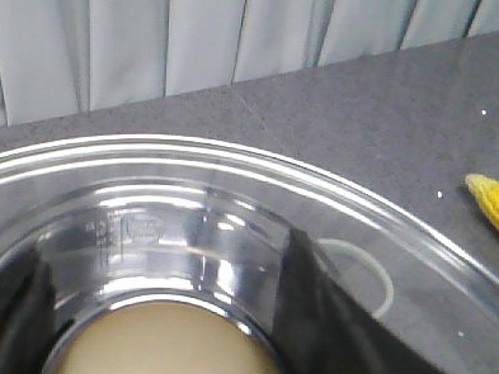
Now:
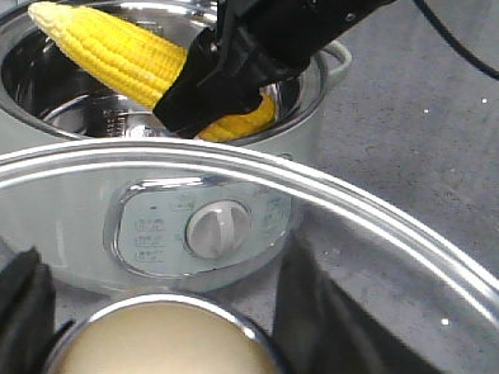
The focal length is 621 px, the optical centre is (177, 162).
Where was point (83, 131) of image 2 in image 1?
hidden
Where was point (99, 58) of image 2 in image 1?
hidden
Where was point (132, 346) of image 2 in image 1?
moved
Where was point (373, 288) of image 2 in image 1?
out of view
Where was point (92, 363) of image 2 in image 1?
moved
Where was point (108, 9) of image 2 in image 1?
hidden
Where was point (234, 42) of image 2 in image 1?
out of view
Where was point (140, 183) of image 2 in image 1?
out of view
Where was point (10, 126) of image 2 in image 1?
out of view
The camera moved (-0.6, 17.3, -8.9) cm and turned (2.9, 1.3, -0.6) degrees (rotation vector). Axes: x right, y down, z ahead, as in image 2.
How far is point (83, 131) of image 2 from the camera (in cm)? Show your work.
In image 1: hidden, so can't triangulate
Depth ~ 50.8 cm
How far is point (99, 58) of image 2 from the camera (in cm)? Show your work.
In image 1: hidden, so can't triangulate
Depth ~ 41.1 cm
